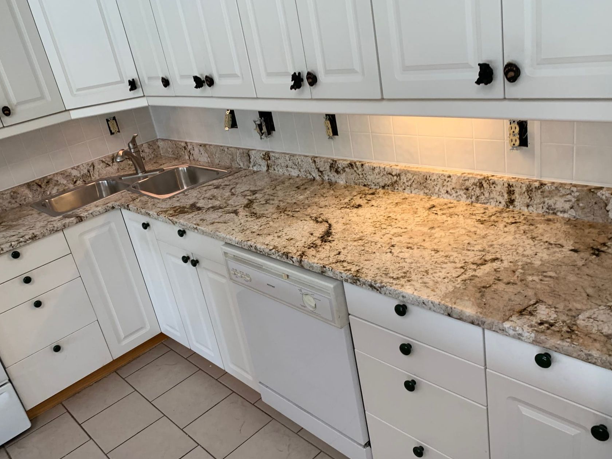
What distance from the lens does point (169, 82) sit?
7.66 ft

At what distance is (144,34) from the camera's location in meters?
2.33

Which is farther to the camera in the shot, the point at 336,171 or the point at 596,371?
the point at 336,171

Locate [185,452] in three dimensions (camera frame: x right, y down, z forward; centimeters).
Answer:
(-51, 94, 220)

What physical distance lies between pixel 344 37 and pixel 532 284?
83cm

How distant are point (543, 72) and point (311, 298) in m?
0.88

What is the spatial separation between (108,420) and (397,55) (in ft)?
6.88

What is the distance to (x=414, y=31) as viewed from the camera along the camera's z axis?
1.32 metres

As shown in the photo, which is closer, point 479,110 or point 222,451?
point 479,110

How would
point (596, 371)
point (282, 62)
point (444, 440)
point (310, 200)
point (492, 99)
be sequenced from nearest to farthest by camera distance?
1. point (596, 371)
2. point (492, 99)
3. point (444, 440)
4. point (282, 62)
5. point (310, 200)

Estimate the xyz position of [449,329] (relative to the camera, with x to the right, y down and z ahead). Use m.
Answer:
(0.35, 0.25, 1.30)

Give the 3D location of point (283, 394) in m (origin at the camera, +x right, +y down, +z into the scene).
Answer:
(-0.09, 0.65, 2.06)

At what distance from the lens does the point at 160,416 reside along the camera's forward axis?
95.6 inches

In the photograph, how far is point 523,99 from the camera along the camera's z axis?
1.18 metres

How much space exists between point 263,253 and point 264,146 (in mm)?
949

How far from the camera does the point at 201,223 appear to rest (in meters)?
2.07

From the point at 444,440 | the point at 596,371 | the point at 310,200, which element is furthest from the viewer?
the point at 310,200

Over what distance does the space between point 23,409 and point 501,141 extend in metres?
2.37

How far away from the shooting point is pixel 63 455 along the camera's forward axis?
230 centimetres

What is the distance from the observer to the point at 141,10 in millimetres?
2268

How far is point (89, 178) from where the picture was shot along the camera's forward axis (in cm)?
307

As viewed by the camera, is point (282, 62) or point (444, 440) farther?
point (282, 62)

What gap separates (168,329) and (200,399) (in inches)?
18.6
